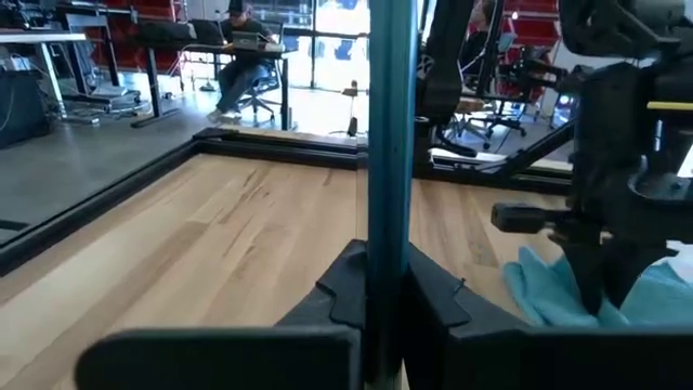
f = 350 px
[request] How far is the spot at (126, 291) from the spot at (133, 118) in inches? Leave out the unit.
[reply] 168.2
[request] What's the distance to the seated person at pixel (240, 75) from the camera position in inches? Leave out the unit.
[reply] 134.7
